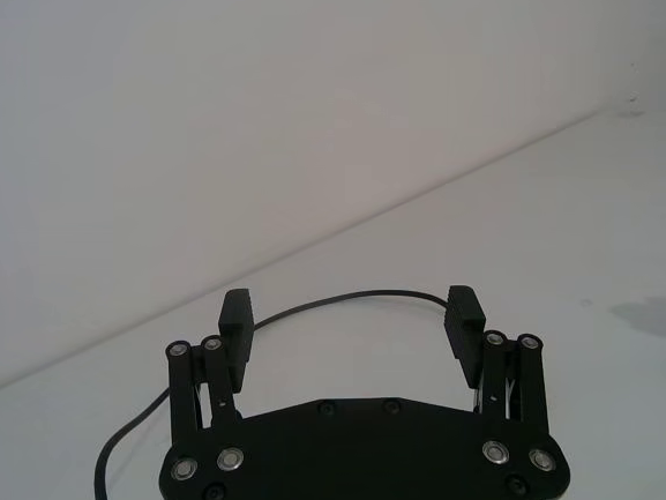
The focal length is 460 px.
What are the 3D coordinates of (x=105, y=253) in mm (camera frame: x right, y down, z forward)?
(-178, 3, 355)

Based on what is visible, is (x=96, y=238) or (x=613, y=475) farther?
(x=96, y=238)

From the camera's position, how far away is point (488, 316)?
1.008 ft

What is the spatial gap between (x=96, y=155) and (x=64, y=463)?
20.5 centimetres

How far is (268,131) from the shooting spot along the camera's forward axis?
0.404 m

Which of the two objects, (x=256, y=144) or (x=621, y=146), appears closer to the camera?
(x=256, y=144)

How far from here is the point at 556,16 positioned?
575 millimetres

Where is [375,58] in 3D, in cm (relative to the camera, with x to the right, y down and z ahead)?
(4.2, -19.0, 45.0)

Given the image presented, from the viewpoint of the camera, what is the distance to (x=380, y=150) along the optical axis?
486 mm

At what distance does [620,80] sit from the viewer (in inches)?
27.60

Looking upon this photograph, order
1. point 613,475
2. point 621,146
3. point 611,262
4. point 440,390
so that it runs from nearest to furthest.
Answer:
point 613,475, point 440,390, point 611,262, point 621,146

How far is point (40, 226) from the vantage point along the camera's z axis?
0.323 m

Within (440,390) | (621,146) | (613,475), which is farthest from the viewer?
(621,146)

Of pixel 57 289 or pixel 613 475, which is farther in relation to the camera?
pixel 57 289

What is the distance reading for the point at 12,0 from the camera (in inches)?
11.01

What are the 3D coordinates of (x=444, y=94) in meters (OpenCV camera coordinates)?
(0.128, -0.179, 0.519)

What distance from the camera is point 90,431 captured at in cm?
28.0

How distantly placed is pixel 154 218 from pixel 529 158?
17.46 inches

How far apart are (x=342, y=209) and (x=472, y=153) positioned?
8.23 inches

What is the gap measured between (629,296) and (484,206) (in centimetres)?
18.0

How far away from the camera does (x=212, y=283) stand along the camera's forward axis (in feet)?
1.367

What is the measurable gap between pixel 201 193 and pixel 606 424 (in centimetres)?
32.5

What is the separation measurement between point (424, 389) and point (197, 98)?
0.276m
